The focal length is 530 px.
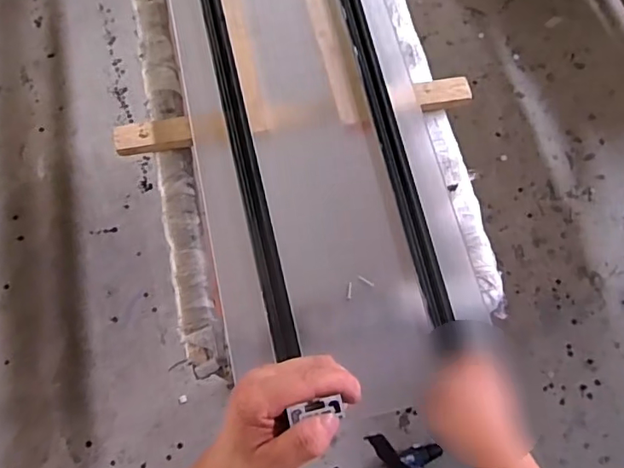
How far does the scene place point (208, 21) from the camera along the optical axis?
93.5cm

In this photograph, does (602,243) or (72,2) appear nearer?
(602,243)

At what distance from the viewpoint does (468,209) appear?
3.026 feet

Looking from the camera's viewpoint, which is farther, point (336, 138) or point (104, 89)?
point (104, 89)

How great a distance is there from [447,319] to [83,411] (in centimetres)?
123.2

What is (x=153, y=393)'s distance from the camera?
62.11 inches

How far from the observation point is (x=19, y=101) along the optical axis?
188.8 cm

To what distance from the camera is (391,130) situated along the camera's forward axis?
0.88 metres

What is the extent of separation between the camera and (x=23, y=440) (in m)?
1.52

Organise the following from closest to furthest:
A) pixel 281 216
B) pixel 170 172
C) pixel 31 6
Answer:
1. pixel 281 216
2. pixel 170 172
3. pixel 31 6

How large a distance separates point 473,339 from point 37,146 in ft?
5.46

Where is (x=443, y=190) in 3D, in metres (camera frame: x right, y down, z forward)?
(0.210, -0.070, 0.850)

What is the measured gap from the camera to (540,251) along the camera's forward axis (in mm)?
1745

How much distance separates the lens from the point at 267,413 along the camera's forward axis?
1.183 feet

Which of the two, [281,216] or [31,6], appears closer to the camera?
[281,216]

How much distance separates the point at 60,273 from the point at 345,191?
1210 mm

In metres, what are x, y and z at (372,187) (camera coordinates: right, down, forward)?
(0.097, -0.073, 0.846)

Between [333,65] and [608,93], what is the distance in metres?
1.47

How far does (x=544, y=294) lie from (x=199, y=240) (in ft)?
4.05

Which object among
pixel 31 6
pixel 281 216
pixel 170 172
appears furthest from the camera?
pixel 31 6

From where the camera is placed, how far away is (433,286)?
0.79 metres

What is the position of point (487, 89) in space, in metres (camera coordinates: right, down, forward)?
(0.644, -0.534, 1.958)

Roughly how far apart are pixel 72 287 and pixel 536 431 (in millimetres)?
1470
